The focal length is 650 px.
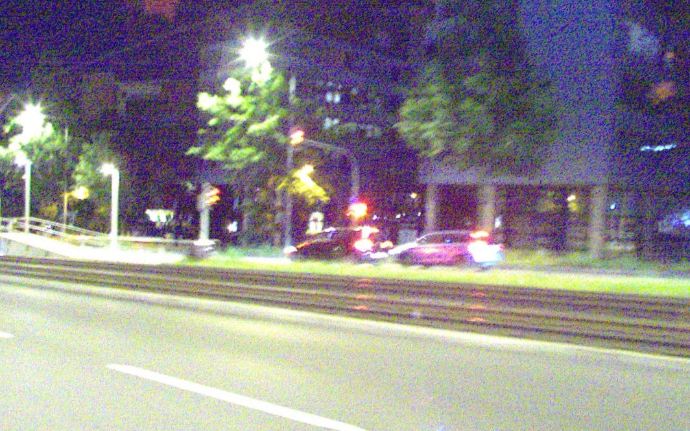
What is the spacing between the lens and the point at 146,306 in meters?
10.8

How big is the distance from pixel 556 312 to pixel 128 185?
50.3 m

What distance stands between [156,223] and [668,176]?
166 feet

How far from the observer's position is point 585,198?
151 feet

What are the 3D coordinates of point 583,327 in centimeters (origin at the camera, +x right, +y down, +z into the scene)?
(331, 151, 907)

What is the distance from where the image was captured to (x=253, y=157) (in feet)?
118

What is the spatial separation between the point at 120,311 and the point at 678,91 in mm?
47260

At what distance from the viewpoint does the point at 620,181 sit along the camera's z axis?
1569 inches

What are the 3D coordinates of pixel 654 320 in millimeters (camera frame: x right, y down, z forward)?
(4610, 1529, 9766)

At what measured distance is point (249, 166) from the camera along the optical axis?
41.4m

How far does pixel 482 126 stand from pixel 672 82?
25311 millimetres

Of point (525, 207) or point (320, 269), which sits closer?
point (320, 269)

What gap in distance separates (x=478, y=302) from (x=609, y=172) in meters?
30.1

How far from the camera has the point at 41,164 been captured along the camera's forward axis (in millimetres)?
61743

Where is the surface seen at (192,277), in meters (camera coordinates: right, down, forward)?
(-4.35, 1.72, 18.41)

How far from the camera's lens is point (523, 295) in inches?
531

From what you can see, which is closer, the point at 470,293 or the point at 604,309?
the point at 604,309

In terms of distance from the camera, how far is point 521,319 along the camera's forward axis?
31.9 feet

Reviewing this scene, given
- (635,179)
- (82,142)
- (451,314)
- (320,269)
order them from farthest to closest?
(82,142) → (635,179) → (320,269) → (451,314)

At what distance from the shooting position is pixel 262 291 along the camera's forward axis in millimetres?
13549

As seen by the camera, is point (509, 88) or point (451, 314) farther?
point (509, 88)

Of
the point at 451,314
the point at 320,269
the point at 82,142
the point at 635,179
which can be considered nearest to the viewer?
the point at 451,314

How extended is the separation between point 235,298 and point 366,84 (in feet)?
189
